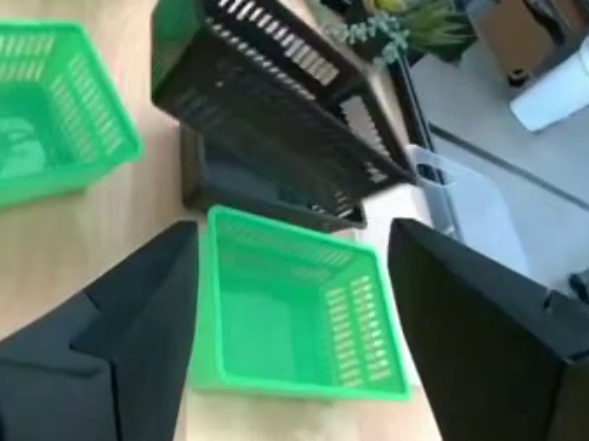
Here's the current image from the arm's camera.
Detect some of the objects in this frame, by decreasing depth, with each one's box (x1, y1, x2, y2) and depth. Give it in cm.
1. clear plastic bin: [408, 146, 533, 279], 56.8 cm
2. green plastic basket: [190, 207, 410, 399], 42.1 cm

